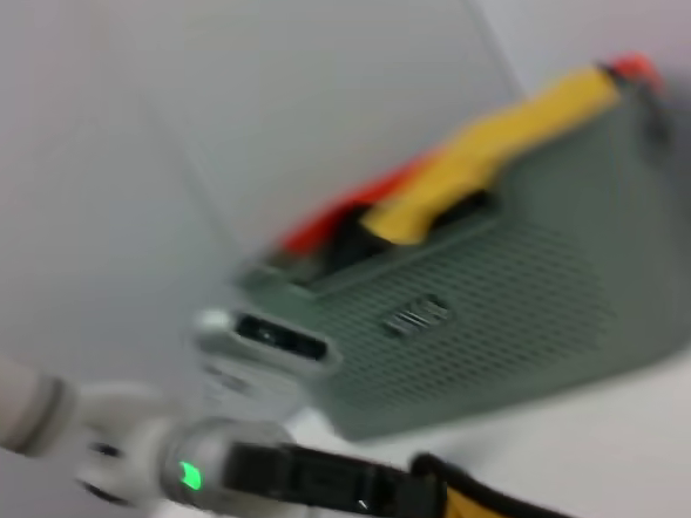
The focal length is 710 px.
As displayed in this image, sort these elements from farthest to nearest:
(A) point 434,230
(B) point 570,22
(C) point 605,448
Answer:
(B) point 570,22, (A) point 434,230, (C) point 605,448

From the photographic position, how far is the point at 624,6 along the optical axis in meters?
0.63

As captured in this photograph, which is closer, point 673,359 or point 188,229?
point 673,359

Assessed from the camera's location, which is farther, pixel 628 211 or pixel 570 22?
pixel 570 22

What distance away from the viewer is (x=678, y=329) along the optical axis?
1.655 ft

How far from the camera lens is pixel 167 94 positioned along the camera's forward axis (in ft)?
2.44

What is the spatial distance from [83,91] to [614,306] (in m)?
0.54

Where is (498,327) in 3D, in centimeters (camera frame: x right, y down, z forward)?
(11.2, 5.1, 52.4)

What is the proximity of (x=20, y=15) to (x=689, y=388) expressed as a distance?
0.67 metres

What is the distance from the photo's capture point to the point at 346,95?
80.8cm

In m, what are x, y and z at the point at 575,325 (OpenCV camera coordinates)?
(0.163, 0.047, 0.506)

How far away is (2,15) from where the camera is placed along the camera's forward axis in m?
0.69

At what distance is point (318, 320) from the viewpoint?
57.5 cm

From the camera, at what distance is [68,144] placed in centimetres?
71.6

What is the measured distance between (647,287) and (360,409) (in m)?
0.25

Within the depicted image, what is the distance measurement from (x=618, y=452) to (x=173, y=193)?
51.0cm

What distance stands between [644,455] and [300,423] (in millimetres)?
363

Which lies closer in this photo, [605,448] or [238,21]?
[605,448]

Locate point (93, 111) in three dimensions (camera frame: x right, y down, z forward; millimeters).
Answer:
(-255, -149, 723)

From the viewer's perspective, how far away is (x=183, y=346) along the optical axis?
29.95 inches

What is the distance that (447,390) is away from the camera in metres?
0.56

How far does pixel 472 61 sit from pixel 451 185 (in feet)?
1.35

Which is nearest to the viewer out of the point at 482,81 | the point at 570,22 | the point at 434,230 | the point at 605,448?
the point at 605,448
